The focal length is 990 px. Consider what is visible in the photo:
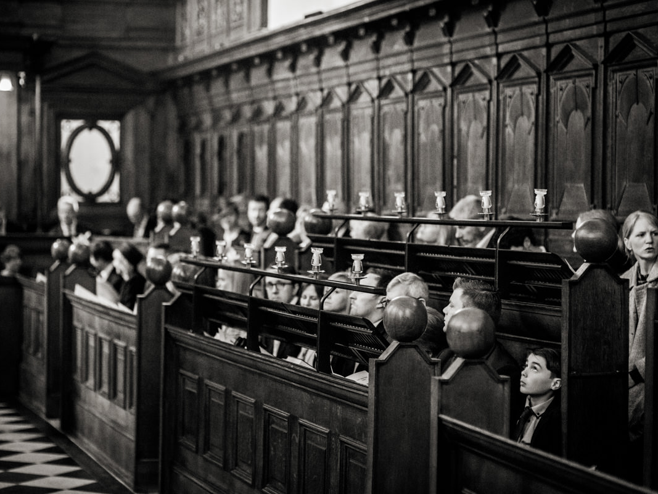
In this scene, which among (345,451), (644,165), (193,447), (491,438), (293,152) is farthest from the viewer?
(293,152)

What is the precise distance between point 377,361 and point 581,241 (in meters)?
1.12

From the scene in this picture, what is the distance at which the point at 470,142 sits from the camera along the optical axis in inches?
377

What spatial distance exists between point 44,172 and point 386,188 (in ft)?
22.8

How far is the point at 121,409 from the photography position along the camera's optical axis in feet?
23.7

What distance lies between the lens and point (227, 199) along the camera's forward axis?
14566 mm

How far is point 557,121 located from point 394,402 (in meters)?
5.32

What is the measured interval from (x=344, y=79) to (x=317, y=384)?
7.51 meters

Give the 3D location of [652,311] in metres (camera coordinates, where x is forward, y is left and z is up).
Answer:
(4.08, -1.33, -0.27)

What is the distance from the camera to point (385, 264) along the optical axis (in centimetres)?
700

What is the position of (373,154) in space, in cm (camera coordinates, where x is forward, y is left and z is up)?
(1112, -50, 104)

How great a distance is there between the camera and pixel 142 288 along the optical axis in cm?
866

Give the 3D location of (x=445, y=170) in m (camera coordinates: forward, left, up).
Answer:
(9.89, -1.17, 0.77)

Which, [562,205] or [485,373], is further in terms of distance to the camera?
[562,205]

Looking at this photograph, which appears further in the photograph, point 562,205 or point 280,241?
point 562,205

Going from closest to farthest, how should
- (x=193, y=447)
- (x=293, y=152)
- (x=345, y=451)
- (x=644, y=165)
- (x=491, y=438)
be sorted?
(x=491, y=438) → (x=345, y=451) → (x=193, y=447) → (x=644, y=165) → (x=293, y=152)

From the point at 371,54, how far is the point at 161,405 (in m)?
5.90

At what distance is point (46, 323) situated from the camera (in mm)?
9071

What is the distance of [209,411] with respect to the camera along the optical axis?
19.1 feet

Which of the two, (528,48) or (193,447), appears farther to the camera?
(528,48)

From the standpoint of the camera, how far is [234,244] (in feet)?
29.9

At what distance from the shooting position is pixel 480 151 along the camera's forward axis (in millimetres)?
9418

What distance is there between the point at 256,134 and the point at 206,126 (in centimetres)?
180
